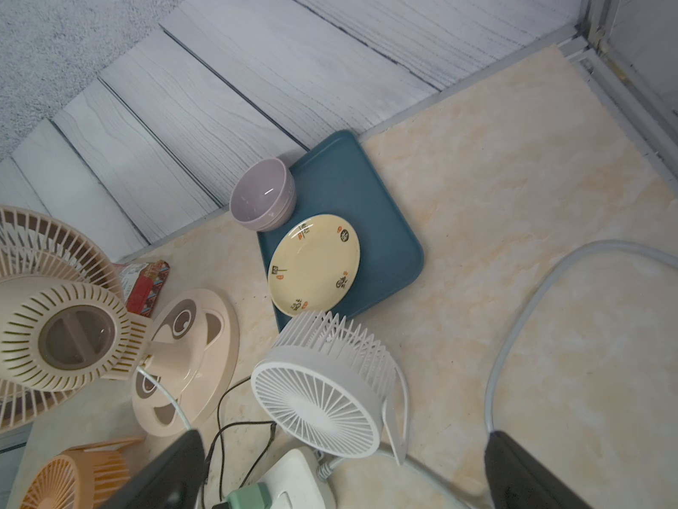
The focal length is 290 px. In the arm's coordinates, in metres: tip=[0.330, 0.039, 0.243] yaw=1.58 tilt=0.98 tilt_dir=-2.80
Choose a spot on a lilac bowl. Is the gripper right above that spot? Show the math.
Lilac bowl: pixel (262, 195)
Spot straight below the gripper: (448, 419)
Gap right in the image ≈ -0.256 m
Gap up in the image ≈ 0.312 m
Image right, in the arm's axes = (cos(yaw), sin(yaw)) = (cos(1.58), sin(1.58)) = (-0.009, 1.000)
Image up, in the arm's axes = (-sin(yaw), cos(yaw)) = (-1.000, -0.009)
Move = gap right × image right + gap up × image up = -0.256 × (-0.009, 1.000) + 0.312 × (-1.000, -0.009) = (-0.310, -0.259) m
New position = tip + move = (0.330, 0.039) + (-0.310, -0.259) = (0.020, -0.220) m
Length of the move = √((-0.310)² + (-0.259)²) = 0.404 m
Lined up (within 0.02 m)? 0.404 ≥ 0.02, so no
